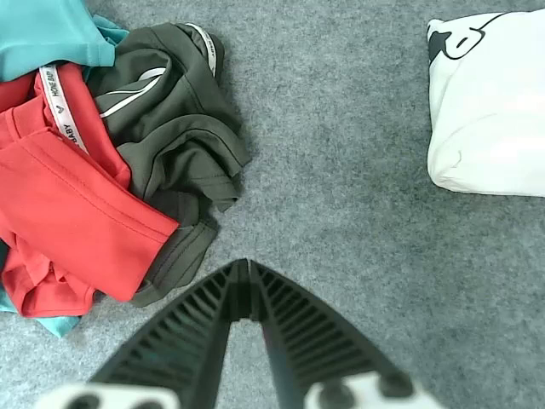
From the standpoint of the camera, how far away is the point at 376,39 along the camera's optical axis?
10.47 inches

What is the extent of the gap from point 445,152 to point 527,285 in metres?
0.118

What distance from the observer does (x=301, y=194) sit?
0.892ft

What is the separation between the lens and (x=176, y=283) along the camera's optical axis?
10.52 inches

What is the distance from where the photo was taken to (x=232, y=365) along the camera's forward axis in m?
0.278

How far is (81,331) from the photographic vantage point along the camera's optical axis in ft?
0.926

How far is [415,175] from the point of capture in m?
0.267

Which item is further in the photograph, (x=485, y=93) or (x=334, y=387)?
(x=485, y=93)

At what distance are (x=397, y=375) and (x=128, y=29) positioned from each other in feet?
0.951

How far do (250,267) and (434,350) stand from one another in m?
0.203

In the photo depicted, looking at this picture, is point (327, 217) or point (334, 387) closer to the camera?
point (334, 387)

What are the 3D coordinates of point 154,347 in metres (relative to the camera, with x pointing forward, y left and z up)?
(0.092, 0.026, -0.034)

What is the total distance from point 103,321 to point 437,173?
24.8cm

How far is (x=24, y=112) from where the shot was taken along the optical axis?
0.696ft

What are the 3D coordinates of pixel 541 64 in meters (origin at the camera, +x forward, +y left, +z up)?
(0.218, -0.156, 0.078)

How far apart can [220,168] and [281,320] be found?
17.1cm

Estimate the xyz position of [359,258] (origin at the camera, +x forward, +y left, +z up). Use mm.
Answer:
(271, -67, -39)

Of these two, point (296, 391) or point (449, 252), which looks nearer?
point (296, 391)

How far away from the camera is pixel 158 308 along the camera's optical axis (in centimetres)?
27.7

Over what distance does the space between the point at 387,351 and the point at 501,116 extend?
169 millimetres

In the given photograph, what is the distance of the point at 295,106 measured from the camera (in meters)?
0.272
